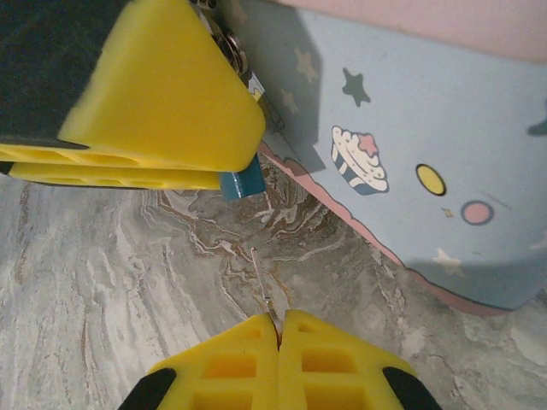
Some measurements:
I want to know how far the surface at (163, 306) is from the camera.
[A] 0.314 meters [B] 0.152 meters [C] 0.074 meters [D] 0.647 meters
B
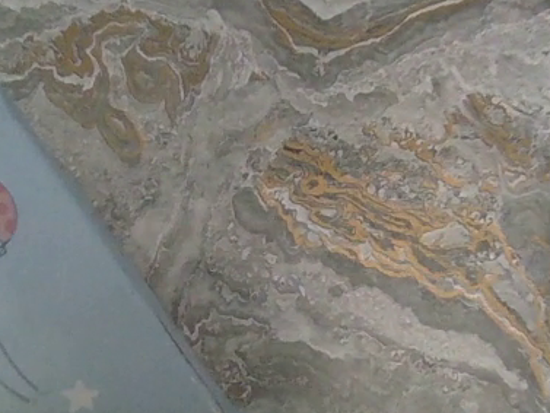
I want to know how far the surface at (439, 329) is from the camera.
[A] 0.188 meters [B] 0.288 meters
A
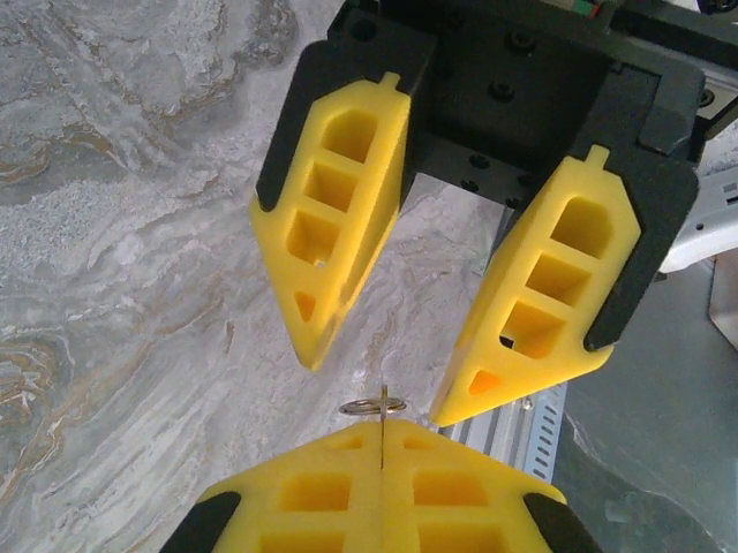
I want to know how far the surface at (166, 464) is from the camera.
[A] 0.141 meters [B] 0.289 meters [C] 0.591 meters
B
